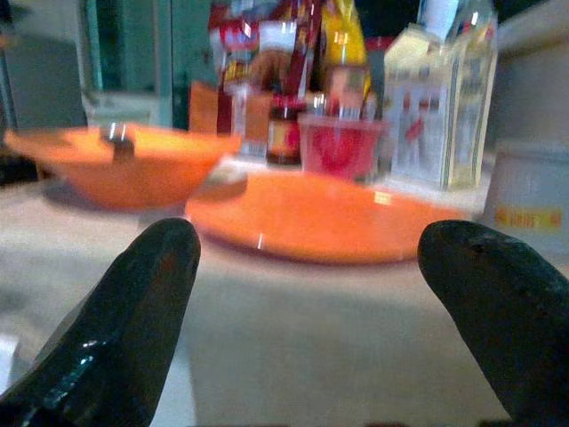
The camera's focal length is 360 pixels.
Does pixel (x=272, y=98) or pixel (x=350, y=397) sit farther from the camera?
Pixel (x=272, y=98).
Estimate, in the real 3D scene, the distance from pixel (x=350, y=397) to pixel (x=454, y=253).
179mm.
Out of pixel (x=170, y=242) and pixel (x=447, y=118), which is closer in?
Pixel (x=170, y=242).
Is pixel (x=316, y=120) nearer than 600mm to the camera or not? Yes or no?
Yes.
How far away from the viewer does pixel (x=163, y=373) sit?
75mm.
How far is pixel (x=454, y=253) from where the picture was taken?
85mm.
